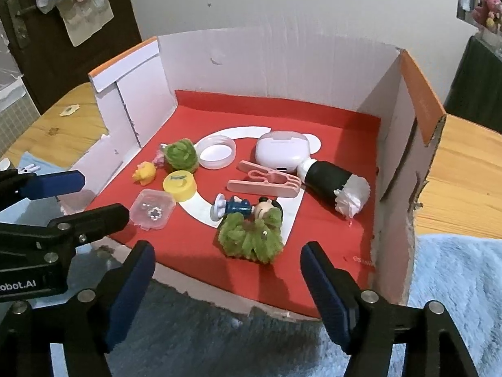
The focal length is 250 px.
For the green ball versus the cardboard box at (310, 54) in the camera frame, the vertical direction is down.
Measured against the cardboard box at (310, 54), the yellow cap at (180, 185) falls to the left in the image.
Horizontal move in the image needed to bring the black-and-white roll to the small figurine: left.
